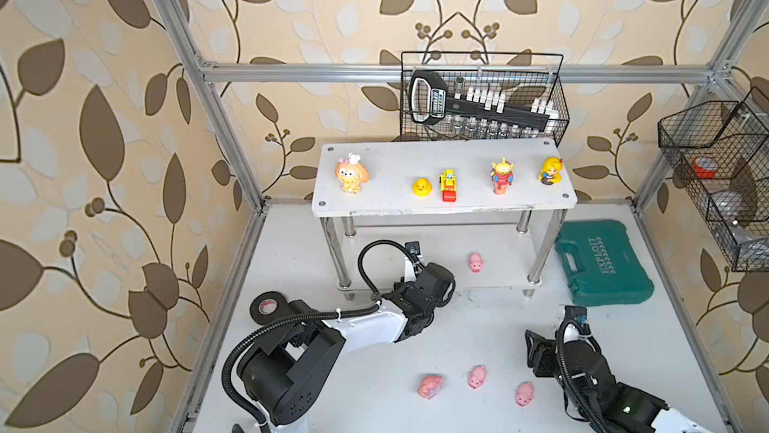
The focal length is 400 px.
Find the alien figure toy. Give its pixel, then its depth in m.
(502, 175), 0.719 m
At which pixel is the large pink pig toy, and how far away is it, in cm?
(431, 385), 82.8 cm
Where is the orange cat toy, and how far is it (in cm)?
(351, 174), 72.5 cm
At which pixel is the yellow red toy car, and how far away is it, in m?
(448, 179), 0.750 m
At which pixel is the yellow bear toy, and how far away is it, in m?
(550, 173), 0.760 m
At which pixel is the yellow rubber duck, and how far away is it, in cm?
(422, 186), 73.9 cm
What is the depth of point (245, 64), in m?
0.933
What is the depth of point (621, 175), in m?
1.177
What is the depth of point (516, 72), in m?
0.912
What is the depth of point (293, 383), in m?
0.481
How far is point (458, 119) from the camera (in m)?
0.901
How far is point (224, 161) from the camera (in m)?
1.097
